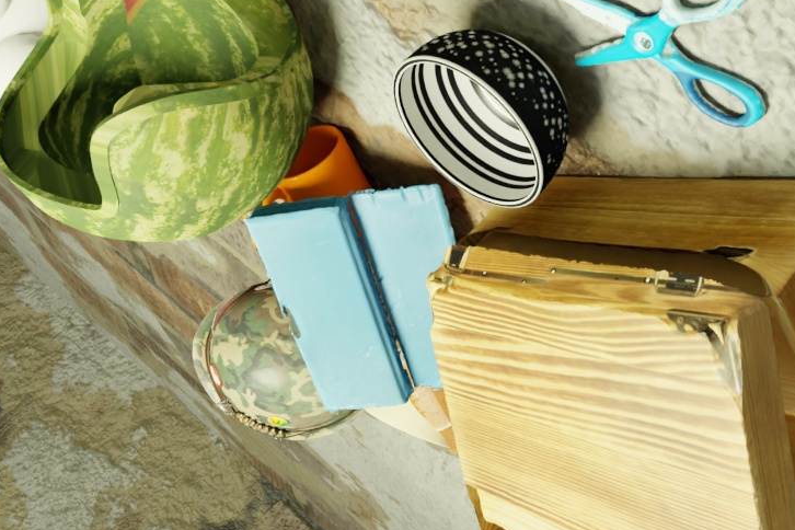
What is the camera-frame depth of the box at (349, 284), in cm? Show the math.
Edges: (349, 193), (349, 410)
Actual size parallel to the image plane: about 19.4 cm
Size in the image = 410 - 193 = 217 px
Focal length: about 1000 px
Distance from the camera = focal length * actual size / size in the image = 1000 * 19.4 / 217 = 89.4 cm
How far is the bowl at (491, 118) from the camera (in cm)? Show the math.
Edges: (488, 30), (488, 203)
Actual size parallel to the image plane: about 11.1 cm
Size in the image = 203 - 30 = 173 px
Distance from the camera = focal length * actual size / size in the image = 1000 * 11.1 / 173 = 64.2 cm
